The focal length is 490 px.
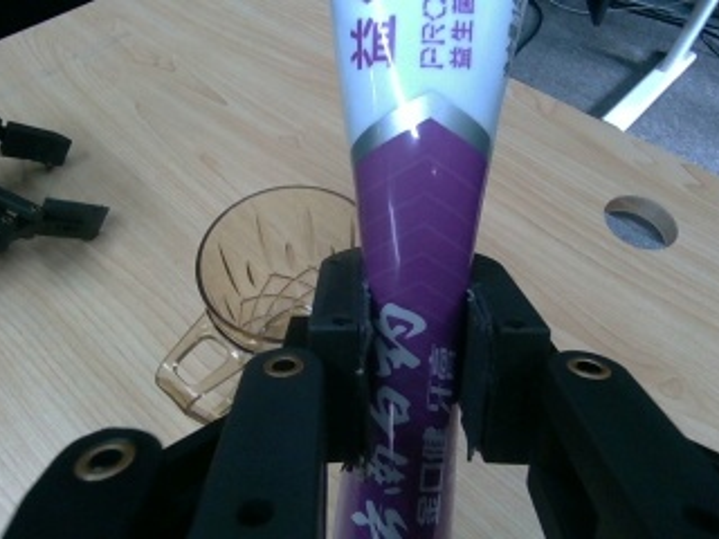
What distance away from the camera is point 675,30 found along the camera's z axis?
1.616m

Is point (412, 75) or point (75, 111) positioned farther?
point (75, 111)

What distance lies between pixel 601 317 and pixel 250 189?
0.251 meters

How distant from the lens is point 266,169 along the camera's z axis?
0.369 meters

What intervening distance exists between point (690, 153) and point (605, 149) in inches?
44.04

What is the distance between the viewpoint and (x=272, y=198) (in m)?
0.221

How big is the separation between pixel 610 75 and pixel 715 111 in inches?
11.88

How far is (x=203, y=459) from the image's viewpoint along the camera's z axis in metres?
0.068

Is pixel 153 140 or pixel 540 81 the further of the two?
pixel 540 81

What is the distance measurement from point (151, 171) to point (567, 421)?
364 millimetres

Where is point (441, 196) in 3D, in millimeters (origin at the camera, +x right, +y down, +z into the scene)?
(12, -11, 74)

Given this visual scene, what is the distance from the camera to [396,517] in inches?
3.58

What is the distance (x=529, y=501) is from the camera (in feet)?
0.781

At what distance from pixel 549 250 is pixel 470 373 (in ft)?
0.878

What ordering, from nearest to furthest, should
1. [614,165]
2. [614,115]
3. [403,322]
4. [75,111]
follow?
[403,322] < [614,165] < [75,111] < [614,115]

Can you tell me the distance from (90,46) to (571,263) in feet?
1.533

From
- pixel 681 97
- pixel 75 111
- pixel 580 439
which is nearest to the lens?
pixel 580 439

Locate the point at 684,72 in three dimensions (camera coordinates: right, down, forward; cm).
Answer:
(98.2, -59.5, 146.5)

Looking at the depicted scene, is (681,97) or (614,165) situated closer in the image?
(614,165)

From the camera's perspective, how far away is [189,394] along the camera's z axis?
181 millimetres

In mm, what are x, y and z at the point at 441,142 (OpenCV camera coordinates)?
(12, -18, 71)

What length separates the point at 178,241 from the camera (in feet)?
1.078

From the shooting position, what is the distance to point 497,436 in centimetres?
7.9
